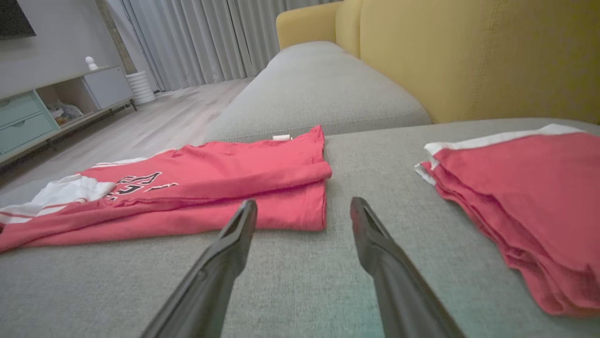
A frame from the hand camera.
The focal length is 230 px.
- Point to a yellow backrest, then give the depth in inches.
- (468, 61), 16 in
